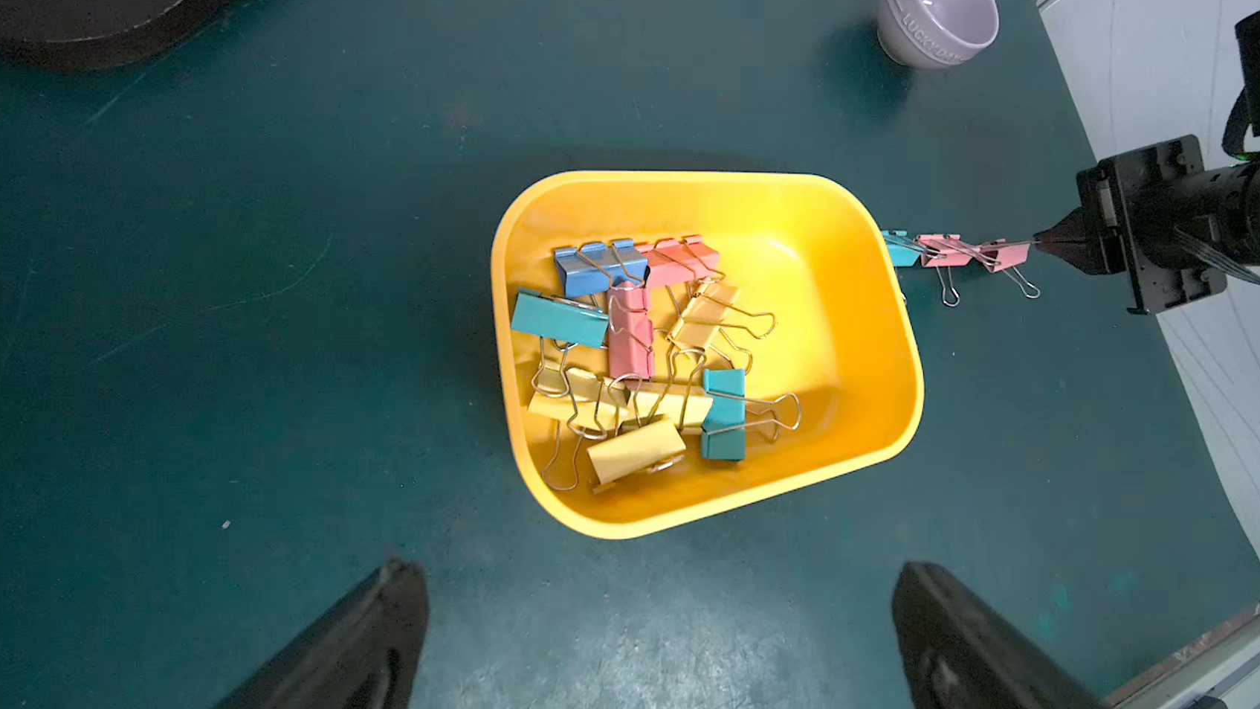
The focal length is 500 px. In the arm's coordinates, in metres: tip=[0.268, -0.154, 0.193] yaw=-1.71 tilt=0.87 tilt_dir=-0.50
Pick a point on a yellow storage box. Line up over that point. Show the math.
Yellow storage box: at (906, 372)
Going straight down, the gripper lands at: (525, 529)
Gap right in the picture ≈ 0.212 m
Gap up in the picture ≈ 0.082 m
Picture right, in the arm's axes = (cos(yaw), sin(yaw)) = (cos(-1.71), sin(-1.71)) = (-0.139, -0.990)
Picture up, in the arm's axes = (-sin(yaw), cos(yaw)) = (0.990, -0.139)
Move = gap right * picture right + gap up * picture up = 0.212 * (-0.139, -0.990) + 0.082 * (0.990, -0.139) = (0.052, -0.221) m
Target = tip + move = (0.268, -0.154) + (0.052, -0.221) = (0.320, -0.375) m
Distance to move = sqrt(0.052^2 + (-0.221)^2) = 0.227 m
Lined up before the move (within 0.02 m)? 0.227 >= 0.02, so no
